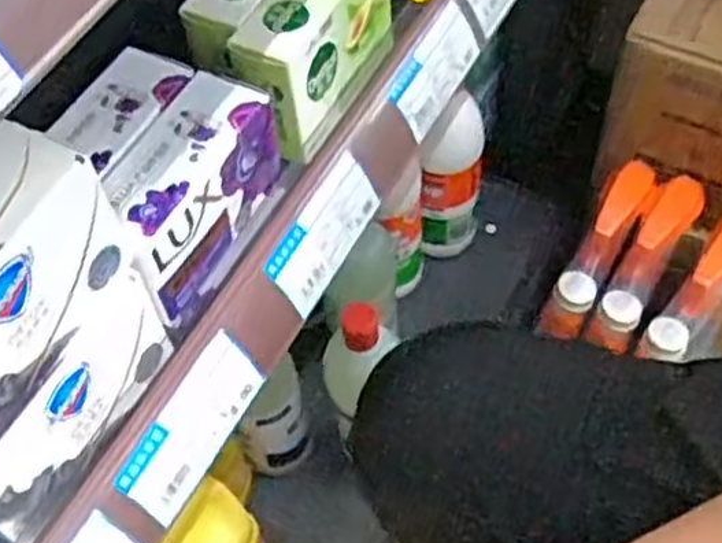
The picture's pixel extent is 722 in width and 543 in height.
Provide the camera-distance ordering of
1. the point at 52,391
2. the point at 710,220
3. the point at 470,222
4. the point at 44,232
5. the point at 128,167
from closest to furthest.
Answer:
1. the point at 44,232
2. the point at 52,391
3. the point at 128,167
4. the point at 710,220
5. the point at 470,222

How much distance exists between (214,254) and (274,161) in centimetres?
5.0

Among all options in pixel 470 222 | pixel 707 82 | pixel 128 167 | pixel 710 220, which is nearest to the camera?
pixel 128 167

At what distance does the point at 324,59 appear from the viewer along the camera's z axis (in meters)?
0.411

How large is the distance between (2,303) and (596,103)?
2.412 ft

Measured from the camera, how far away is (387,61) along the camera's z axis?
0.476 m

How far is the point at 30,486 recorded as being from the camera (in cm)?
32.5

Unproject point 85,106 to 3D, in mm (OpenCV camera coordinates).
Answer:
(-113, -68, 374)

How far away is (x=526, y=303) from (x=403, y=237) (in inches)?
7.76

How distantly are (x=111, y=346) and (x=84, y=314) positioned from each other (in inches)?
0.94

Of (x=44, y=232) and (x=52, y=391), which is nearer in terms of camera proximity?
(x=44, y=232)

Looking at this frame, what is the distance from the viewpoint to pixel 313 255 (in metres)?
0.436

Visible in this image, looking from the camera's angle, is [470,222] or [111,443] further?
[470,222]

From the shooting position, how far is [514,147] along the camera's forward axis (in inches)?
37.14

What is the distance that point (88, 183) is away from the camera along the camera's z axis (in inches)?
11.45

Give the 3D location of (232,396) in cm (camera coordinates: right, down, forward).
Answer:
(-5.8, 5.6, 40.6)

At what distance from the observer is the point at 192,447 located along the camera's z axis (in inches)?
15.35

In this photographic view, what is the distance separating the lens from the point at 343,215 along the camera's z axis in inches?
17.80

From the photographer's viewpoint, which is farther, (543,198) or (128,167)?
(543,198)

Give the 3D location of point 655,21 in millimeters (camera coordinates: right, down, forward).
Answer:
(238, -202, 751)

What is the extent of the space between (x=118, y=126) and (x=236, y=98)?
49mm

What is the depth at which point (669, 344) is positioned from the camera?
2.423 feet

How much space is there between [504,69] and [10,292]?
2.310 ft
